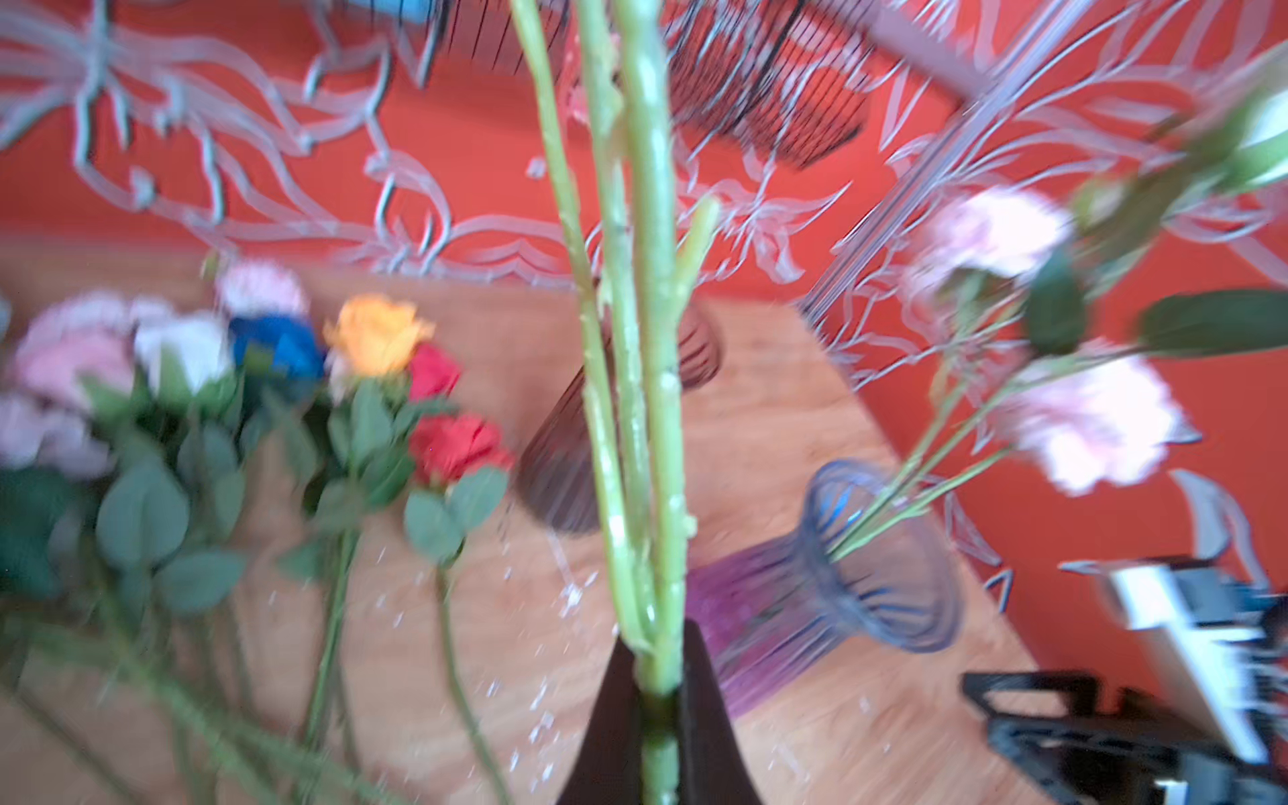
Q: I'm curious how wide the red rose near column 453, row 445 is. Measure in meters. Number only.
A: 0.05
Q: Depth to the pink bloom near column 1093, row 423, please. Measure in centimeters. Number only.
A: 21
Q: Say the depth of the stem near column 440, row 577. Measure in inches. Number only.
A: 14
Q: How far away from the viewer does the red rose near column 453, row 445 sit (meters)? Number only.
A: 0.36
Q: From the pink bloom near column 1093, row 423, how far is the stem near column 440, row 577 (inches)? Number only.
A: 16
